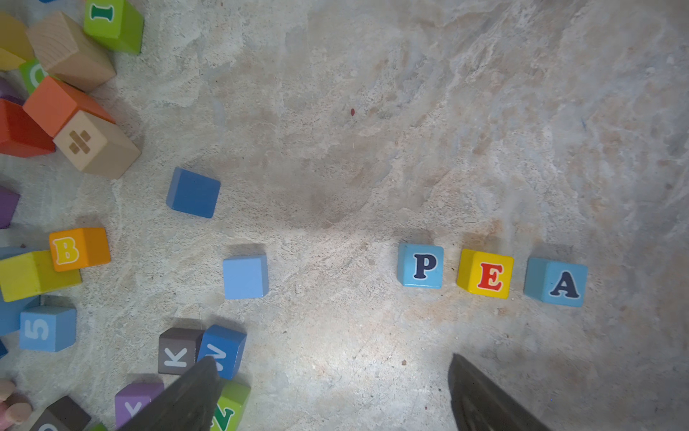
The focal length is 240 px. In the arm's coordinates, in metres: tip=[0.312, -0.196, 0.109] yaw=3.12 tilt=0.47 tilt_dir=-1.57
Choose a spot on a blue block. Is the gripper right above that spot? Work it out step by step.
Blue block: pixel (195, 190)
Spot straight below the gripper: (338, 290)
Gap right in the picture ≈ -0.108 m
Gap up in the picture ≈ 0.074 m
Picture right, in the arm's axes = (cos(yaw), sin(yaw)) = (cos(3.12), sin(3.12)) = (-1.000, 0.022)
Picture up, in the arm's axes = (-sin(yaw), cos(yaw)) = (-0.022, -1.000)
Move = gap right × picture right + gap up × picture up = -0.108 × (-1.000, 0.022) + 0.074 × (-0.022, -1.000) = (0.106, -0.076) m
Target = tip + move = (0.312, -0.196) + (0.106, -0.076) = (0.418, -0.272) m
Distance to move = √(0.106² + (-0.076)²) = 0.130 m
Lined up (within 0.02 m)? 0.130 ≥ 0.02, so no
